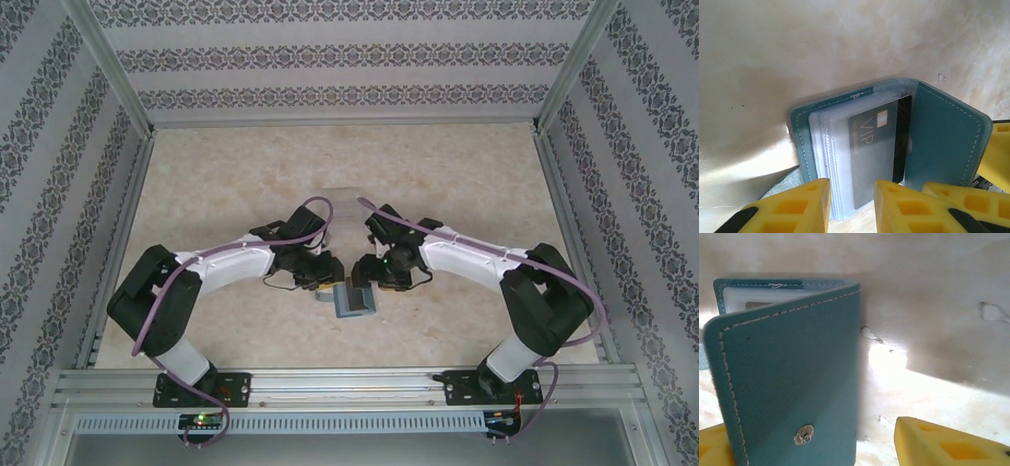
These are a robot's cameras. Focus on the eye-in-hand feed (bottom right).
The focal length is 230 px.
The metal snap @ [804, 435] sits 1 cm from the gripper's fingertips.
